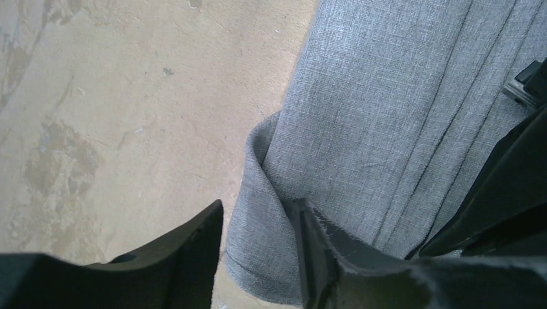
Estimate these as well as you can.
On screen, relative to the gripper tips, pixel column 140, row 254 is lower.
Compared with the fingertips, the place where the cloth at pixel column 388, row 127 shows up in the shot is higher.
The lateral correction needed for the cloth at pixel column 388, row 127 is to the right.
